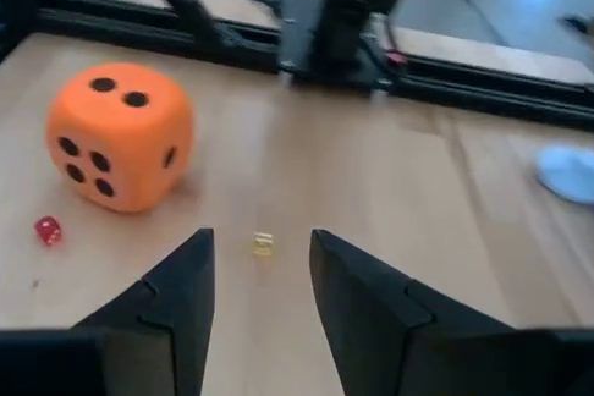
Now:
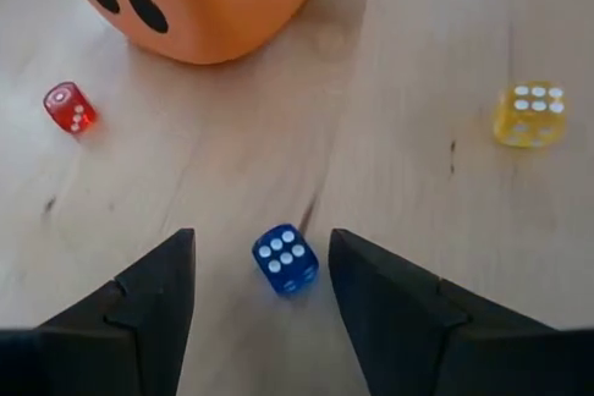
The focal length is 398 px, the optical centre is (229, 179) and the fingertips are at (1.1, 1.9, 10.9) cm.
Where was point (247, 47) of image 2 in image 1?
[148, 206]
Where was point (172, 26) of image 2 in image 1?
[115, 194]
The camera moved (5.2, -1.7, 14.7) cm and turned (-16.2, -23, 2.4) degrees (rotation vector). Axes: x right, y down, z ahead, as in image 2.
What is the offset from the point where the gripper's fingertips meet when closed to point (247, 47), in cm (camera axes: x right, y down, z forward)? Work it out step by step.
Match in image 1: (148, 206)
Lens distortion: small
With the camera's turn undone = (148, 206) rotated by (16.2, 23, -2.4) degrees = (310, 91)
Disparity in x = 310 - 247 = 63 px
Pixels from centre = 310 - 229 = 81 px
Depth = (focal length * move right - pixels from centre * move ahead) / disparity = (398 * 5.2 - 81 * 14.7) / 63 = (2069.6 - 1190.7) / 63 = 878.9 / 63 = 14.0 cm
Right of the camera = (x - centre x) * depth / focal length = (247 - 229) * 14.0 / 398 = 0.6 cm
Down from the camera = (y - centre y) * depth / focal length = (47 - 179) * 14.0 / 398 = -4.6 cm
From the fingertips = (right, down, depth) - fingertips = (0.6, -4.6, 14.0) - (1.1, 1.9, 10.9) = (-0.5, -6.5, 3.1) cm
If I closed now, would that point be between the fingertips? no
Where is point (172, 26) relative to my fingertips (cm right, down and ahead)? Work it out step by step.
Match in image 1: (115, 194)
Lens distortion: small
With the camera's turn undone = (115, 194) rotated by (16.2, 23, -2.4) degrees = (276, 81)
Disparity in x = 276 - 172 = 104 px
Pixels from centre = 276 - 229 = 47 px
Depth = (focal length * move right - pixels from centre * move ahead) / disparity = (398 * 5.2 - 47 * 14.7) / 104 = (2069.6 - 690.9) / 104 = 1378.7 / 104 = 13.3 cm
Right of the camera = (x - centre x) * depth / focal length = (172 - 229) * 13.3 / 398 = -1.9 cm
Down from the camera = (y - centre y) * depth / focal length = (26 - 179) * 13.3 / 398 = -5.1 cm
From the fingertips = (right, down, depth) - fingertips = (-1.9, -5.1, 13.3) - (1.1, 1.9, 10.9) = (-3.0, -7.0, 2.4) cm
If I closed now, would that point be between the fingertips? no
